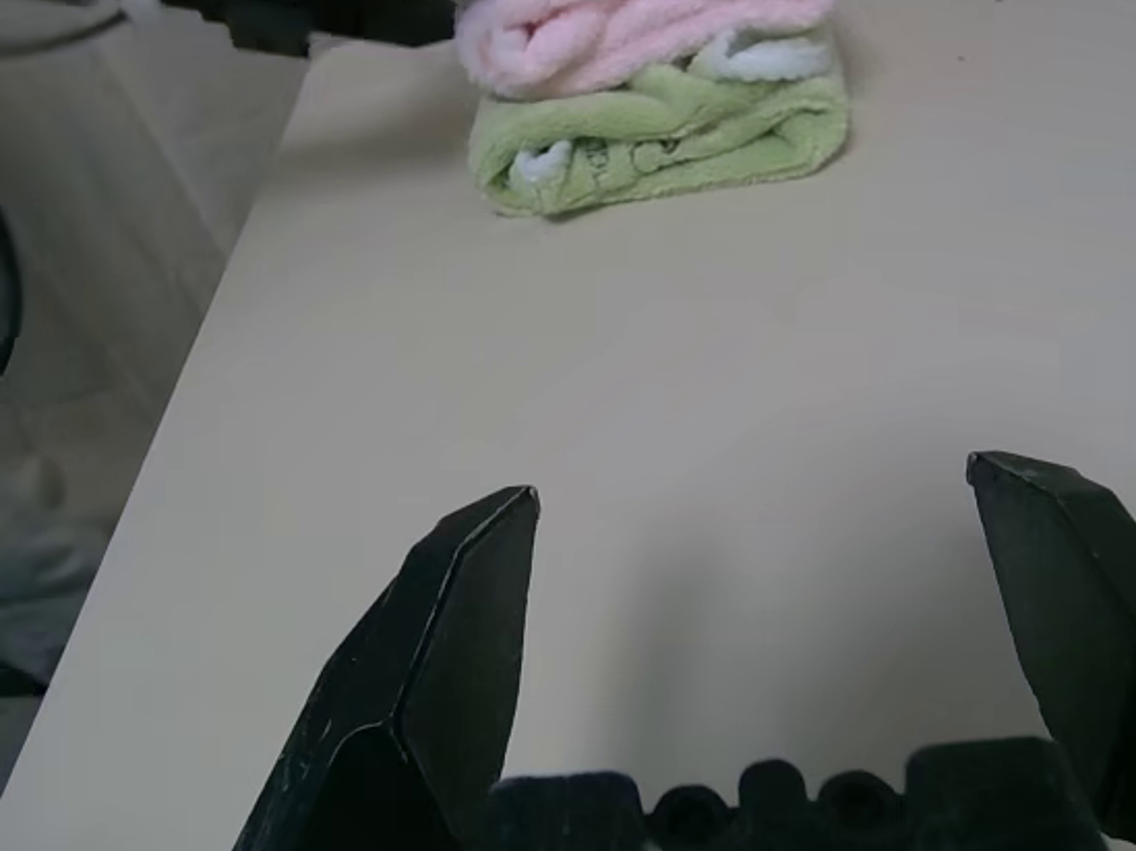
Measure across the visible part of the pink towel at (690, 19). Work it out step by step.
Physical span: about 13.9 cm
Edges: (460, 19), (822, 19)
Apparent span = 822 - 460 = 362 px
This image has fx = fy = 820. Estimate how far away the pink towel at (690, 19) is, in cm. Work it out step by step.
Distance from the camera = focal length * physical span / apparent span = 820 * 13.9 / 362 = 31.5 cm
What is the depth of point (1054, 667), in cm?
9.9
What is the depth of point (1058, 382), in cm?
22.5
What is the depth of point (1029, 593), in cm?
10.6
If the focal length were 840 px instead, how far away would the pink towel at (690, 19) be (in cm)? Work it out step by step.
Distance from the camera = focal length * physical span / apparent span = 840 * 13.9 / 362 = 32.3 cm
